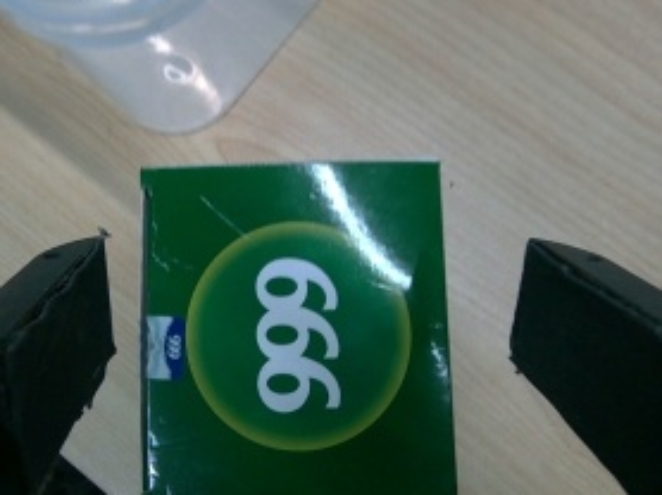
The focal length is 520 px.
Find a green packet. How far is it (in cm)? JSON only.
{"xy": [296, 343], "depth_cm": 12.2}
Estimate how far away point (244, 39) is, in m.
0.213
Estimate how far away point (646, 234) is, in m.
0.200
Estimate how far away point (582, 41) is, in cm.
20.9
